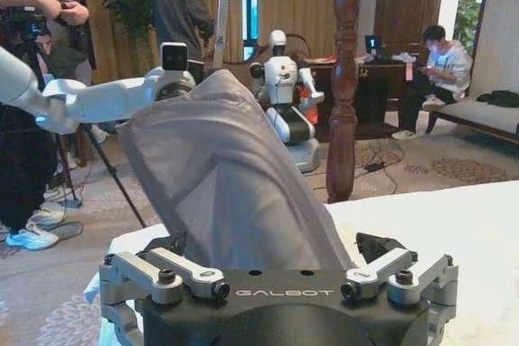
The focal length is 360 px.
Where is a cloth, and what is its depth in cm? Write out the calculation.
Pixel: (455, 62)
Opposite edges: (442, 55), (464, 91)
Span in pixels = sqrt((464 - 442)^2 + (91 - 55)^2) = 42 px
Physical span: about 44.3 cm
Depth = focal length * physical span / span in pixels = 360 * 44.3 / 42 = 379.7 cm
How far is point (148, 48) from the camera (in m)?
4.590
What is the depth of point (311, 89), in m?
2.773
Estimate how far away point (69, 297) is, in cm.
152.5
